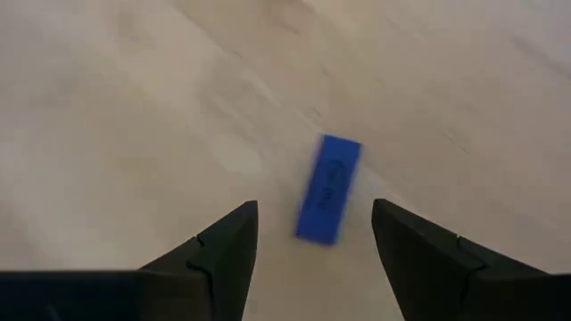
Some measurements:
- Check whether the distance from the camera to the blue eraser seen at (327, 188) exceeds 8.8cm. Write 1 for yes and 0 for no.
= 1
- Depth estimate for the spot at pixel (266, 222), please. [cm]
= 14.5
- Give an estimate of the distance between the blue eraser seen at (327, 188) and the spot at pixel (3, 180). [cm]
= 18.3
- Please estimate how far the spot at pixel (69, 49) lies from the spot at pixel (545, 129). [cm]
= 26.4
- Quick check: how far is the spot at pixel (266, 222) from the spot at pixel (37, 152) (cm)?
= 13.9
